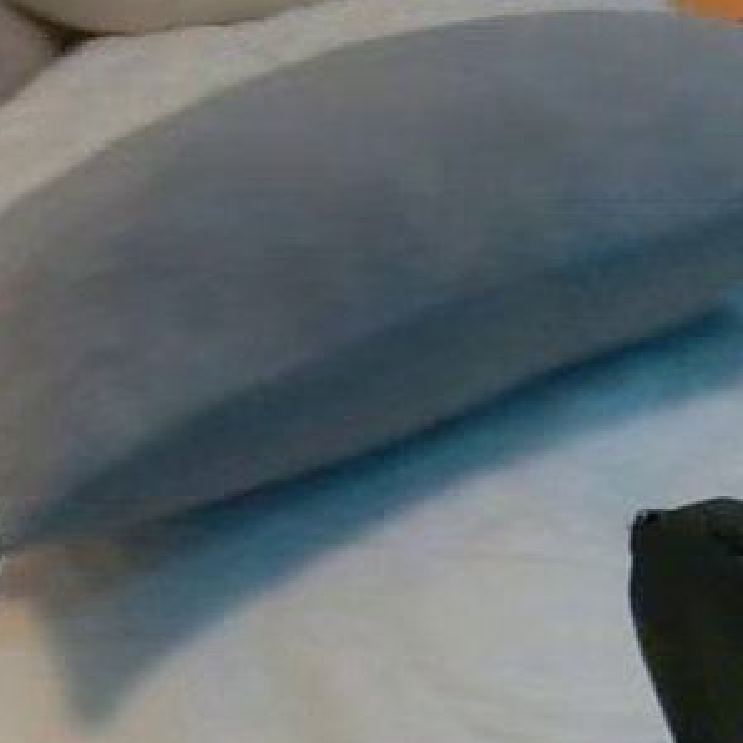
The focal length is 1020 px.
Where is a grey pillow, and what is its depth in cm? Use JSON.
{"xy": [405, 225], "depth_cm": 36.1}
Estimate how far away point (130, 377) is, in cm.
32.9
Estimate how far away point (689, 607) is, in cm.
8.9
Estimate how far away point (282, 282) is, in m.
0.347
